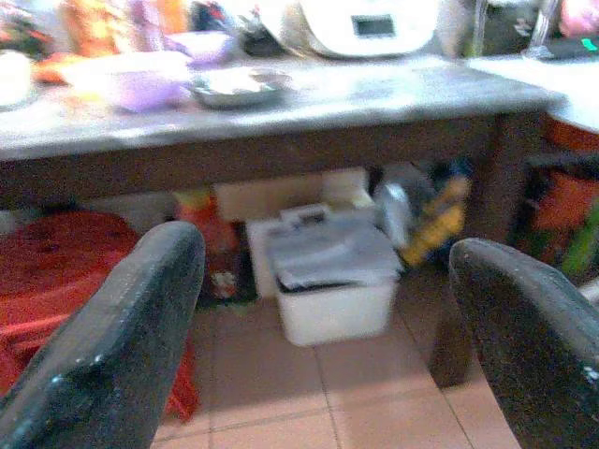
the spot at pixel [18, 108] vs the spot at pixel [79, 214], which is further away
Answer in JSON. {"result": "spot at pixel [79, 214]"}
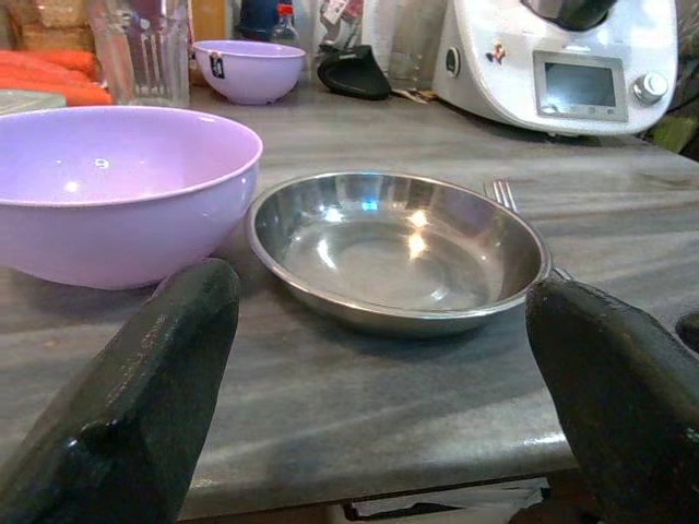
the spot at pixel [572, 436] vs the spot at pixel [520, 58], which is further away
Answer in JSON. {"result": "spot at pixel [520, 58]"}
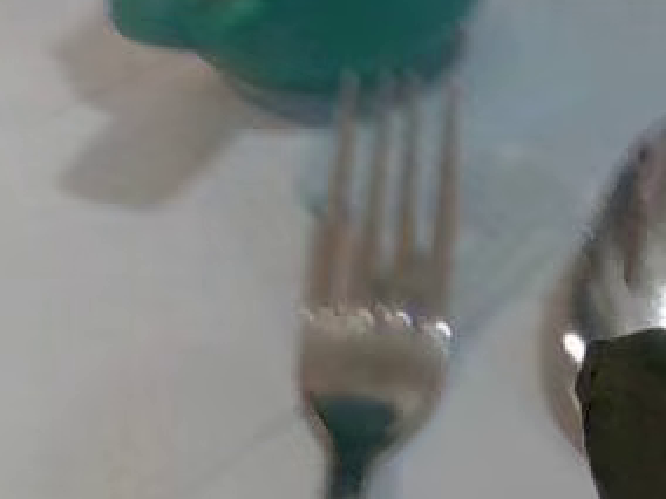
the spot at pixel [296, 111] vs the spot at pixel [641, 277], which is further away
Answer in JSON. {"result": "spot at pixel [296, 111]"}
